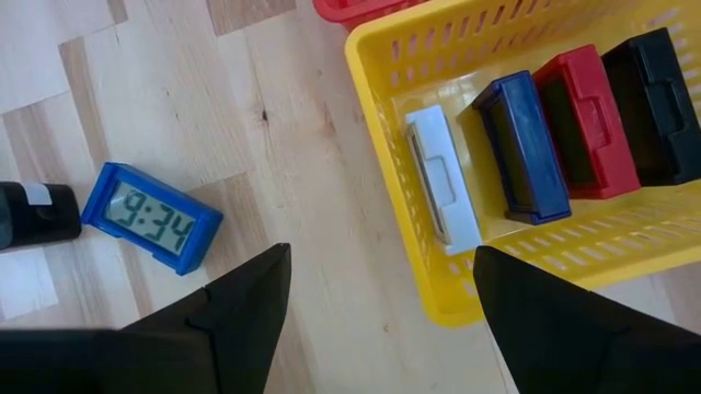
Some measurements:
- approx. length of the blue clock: 6.4cm
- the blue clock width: 3.4cm
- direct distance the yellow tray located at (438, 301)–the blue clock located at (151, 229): 14.6cm
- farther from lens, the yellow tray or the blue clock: the blue clock
